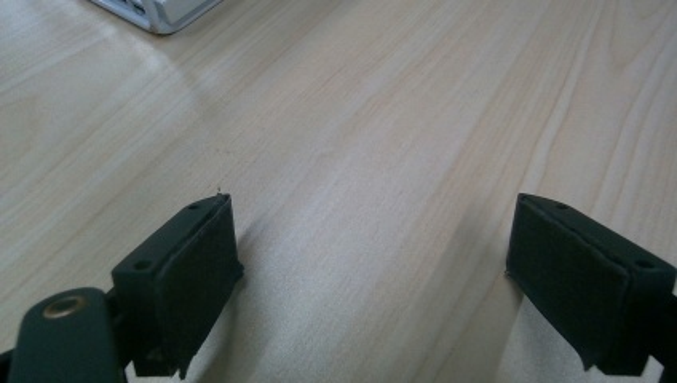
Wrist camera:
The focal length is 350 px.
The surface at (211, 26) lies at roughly 20.5 centimeters from the camera.
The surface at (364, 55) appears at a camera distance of 19.1 centimeters.
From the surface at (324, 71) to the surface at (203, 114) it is 6.7 centimeters.
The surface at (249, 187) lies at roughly 15.0 centimeters from the camera.
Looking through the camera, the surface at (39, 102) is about 17.5 centimeters away.
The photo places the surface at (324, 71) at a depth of 18.5 centimeters.
